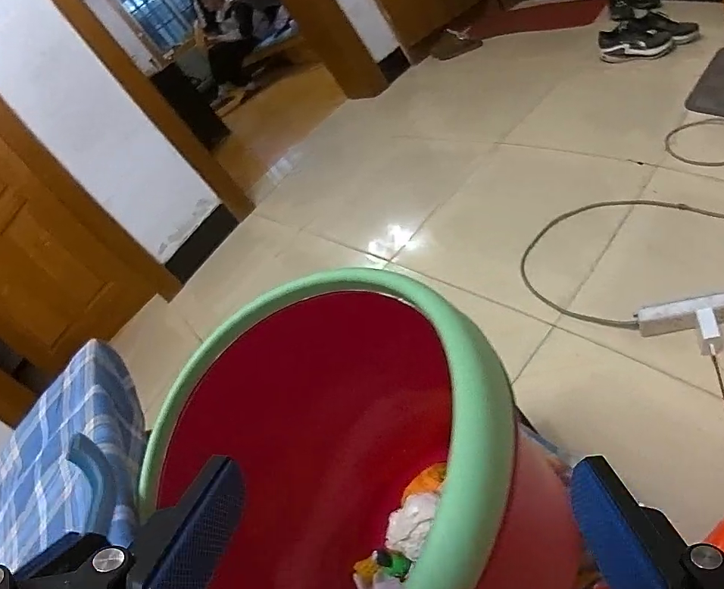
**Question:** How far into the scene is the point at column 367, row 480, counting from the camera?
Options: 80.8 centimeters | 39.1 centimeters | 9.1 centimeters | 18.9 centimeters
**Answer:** 39.1 centimeters

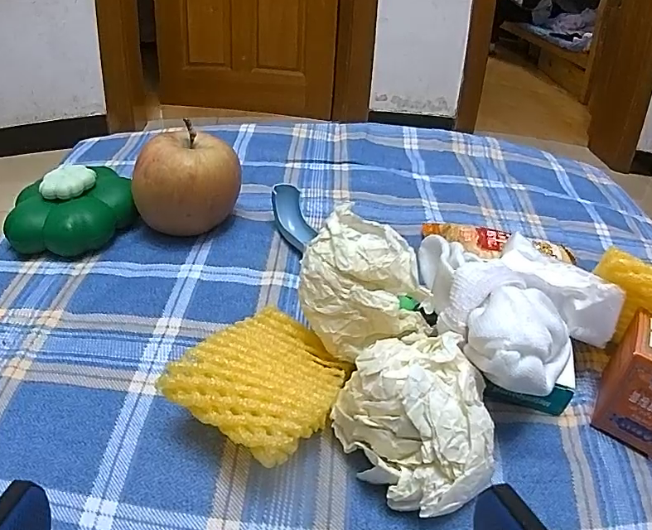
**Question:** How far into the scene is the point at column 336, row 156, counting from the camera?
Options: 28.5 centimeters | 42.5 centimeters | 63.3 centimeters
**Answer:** 42.5 centimeters

